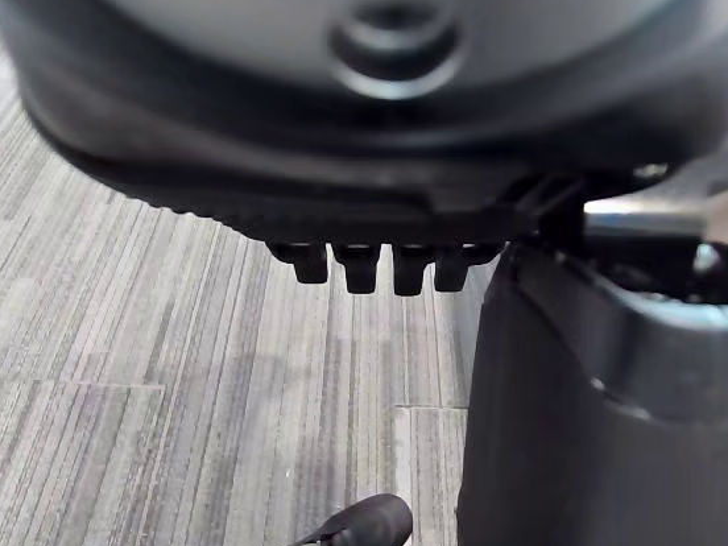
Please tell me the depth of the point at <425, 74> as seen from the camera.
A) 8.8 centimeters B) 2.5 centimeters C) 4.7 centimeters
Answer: C
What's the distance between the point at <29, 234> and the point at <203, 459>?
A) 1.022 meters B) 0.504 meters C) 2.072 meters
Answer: B
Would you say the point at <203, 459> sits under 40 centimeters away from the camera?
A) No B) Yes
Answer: A
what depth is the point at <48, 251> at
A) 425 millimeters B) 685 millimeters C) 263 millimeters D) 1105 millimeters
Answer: B
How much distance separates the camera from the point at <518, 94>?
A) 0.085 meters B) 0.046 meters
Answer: B
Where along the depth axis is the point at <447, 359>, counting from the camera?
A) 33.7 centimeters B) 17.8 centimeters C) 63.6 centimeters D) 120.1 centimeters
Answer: C
